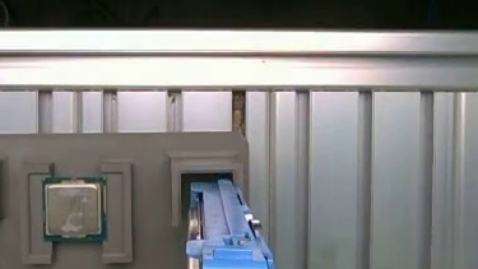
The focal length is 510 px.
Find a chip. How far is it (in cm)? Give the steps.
Position in the image: (73, 208)
Endpoints: (43, 210), (105, 209)
Apparent span = √((105 − 43)² + (210 − 209)²) = 62 px
Physical span ≈ 3.5 cm
Distance = focal length × physical span ÷ apparent span = 510 × 3.5 ÷ 62 = 28.8 cm
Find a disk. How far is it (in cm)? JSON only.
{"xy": [223, 225], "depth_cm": 17.7}
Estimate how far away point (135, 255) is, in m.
0.303
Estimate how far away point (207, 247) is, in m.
0.149
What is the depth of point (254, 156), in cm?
31.4
